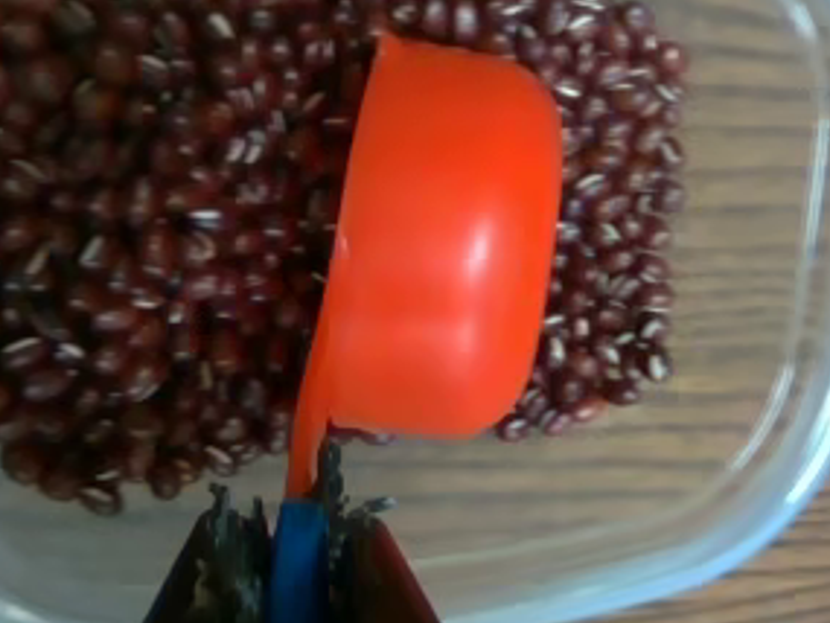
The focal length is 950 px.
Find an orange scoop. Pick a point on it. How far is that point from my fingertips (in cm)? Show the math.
Where the fingertips would meet: pixel (319, 566), depth ≈ 9.5 cm
Orange scoop: pixel (423, 240), depth ≈ 13.0 cm
Forward = object depth − fingertip depth = 13.0 − 9.5 = 3.5 cm
Right of the fingertips ≈ 1.4 cm
Down from the fingertips ≈ -3.2 cm
Straight-line distance = √(forward² + right² + down²) = √(3.5² + 1.4² + (-3.2)²) = 4.9 cm
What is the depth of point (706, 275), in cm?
24.0
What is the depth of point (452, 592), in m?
0.227
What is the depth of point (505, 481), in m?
0.231
